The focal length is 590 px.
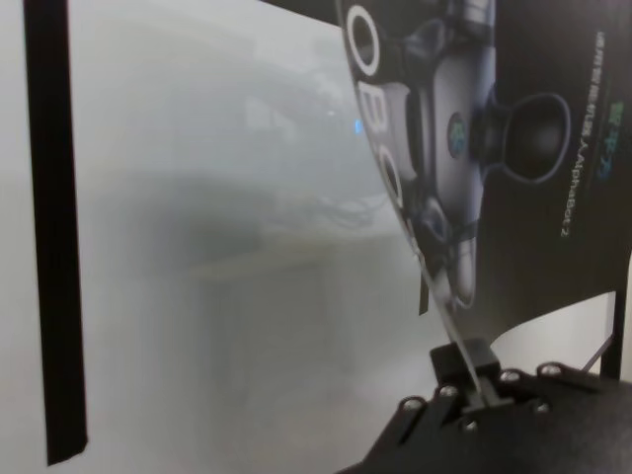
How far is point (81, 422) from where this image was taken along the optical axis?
0.224 meters

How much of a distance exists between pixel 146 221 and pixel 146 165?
0.88 inches

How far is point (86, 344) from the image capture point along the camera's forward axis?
22.3 centimetres

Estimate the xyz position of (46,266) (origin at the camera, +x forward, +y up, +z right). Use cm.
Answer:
(20.8, -0.6, -9.6)

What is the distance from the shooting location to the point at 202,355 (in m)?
0.267

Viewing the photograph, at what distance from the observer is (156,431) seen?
9.87 inches

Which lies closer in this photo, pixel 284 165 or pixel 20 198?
pixel 20 198

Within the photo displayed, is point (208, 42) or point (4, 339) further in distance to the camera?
point (208, 42)

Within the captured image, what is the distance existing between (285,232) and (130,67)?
11.0 centimetres

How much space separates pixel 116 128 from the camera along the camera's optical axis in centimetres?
22.5

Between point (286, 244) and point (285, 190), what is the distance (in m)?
0.028

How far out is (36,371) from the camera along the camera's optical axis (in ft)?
0.686

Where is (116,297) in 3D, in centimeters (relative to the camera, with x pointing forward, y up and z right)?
(23.1, -1.9, -8.0)

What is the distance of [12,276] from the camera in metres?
0.200

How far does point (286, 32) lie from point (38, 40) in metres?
0.126

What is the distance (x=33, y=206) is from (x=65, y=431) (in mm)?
83

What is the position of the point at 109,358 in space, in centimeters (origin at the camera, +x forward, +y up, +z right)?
(23.1, -4.3, -8.3)

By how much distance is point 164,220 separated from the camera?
9.66 inches

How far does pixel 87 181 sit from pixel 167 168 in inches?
1.40

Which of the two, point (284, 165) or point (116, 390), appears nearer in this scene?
point (116, 390)

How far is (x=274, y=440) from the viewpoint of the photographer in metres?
0.307
